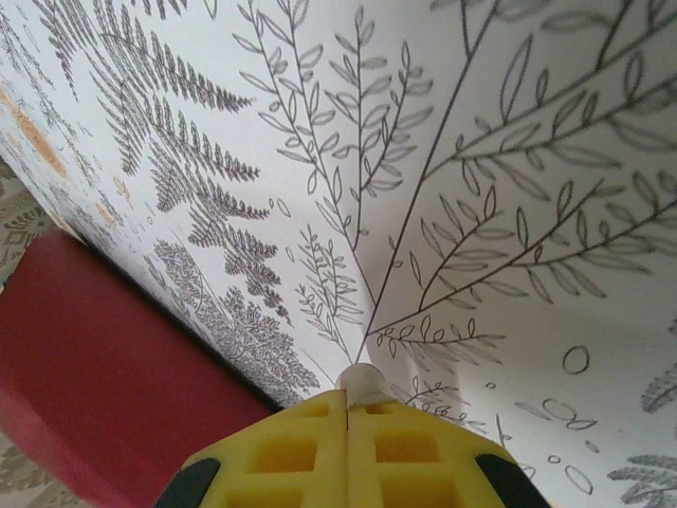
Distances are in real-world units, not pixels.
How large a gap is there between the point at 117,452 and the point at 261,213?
180 millimetres

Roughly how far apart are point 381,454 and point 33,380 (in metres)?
0.242

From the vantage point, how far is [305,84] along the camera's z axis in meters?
0.071

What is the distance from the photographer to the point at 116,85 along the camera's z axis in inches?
4.70

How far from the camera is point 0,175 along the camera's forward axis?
35.9 cm

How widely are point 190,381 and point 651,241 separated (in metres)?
0.244

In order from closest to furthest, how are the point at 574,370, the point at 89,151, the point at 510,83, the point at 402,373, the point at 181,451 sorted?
the point at 510,83, the point at 574,370, the point at 402,373, the point at 89,151, the point at 181,451

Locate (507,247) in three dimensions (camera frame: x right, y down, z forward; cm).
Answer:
(2.6, -0.1, 6.4)

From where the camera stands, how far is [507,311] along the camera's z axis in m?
0.073

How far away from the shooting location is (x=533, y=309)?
68mm

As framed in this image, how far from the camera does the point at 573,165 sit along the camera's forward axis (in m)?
0.050

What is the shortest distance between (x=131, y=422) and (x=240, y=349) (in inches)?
2.87

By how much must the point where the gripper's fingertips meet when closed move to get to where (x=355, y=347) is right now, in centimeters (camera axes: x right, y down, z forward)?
(0.3, -0.8, 2.9)

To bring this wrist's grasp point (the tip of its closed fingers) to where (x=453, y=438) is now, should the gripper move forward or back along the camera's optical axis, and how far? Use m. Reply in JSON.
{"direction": "back", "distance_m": 0.025}

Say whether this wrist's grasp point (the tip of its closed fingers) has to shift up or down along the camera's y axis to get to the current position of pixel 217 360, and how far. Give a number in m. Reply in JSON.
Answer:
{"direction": "down", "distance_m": 0.034}

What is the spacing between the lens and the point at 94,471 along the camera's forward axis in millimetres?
212

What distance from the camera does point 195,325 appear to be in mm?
254

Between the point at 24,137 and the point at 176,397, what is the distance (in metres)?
0.180

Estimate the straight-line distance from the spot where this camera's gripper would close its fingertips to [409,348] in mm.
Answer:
22

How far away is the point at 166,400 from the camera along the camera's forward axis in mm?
231

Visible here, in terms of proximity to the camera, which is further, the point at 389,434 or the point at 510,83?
the point at 389,434

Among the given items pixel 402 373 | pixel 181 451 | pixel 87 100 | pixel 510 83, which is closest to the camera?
pixel 510 83

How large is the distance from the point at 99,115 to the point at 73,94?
1.6 cm

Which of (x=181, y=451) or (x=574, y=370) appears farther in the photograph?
(x=181, y=451)

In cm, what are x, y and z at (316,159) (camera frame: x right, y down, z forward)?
(-0.5, -1.9, 8.1)

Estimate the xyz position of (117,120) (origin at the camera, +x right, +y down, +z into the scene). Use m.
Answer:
(-0.074, -0.044, 0.135)

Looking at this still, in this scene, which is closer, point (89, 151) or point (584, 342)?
point (584, 342)
